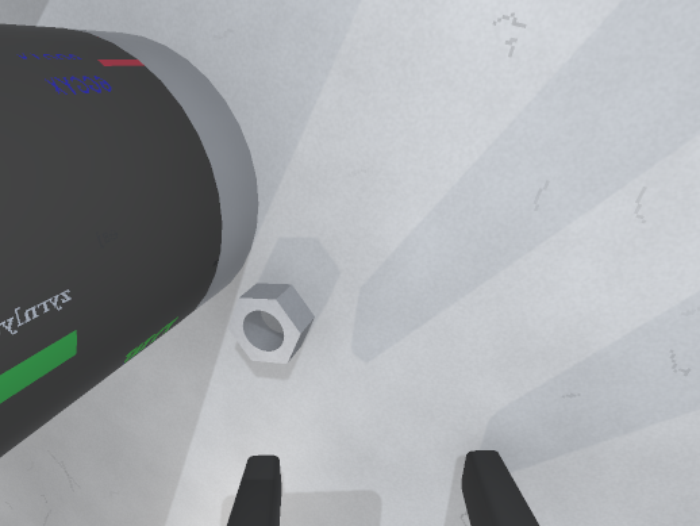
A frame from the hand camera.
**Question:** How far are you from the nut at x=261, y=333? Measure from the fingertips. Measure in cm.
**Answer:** I estimate 4.0cm.

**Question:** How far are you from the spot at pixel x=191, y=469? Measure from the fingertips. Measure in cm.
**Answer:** I estimate 6.8cm.

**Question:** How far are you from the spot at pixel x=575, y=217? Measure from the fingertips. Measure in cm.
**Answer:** I estimate 6.8cm.

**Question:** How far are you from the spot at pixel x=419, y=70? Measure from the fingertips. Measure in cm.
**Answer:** I estimate 8.4cm.

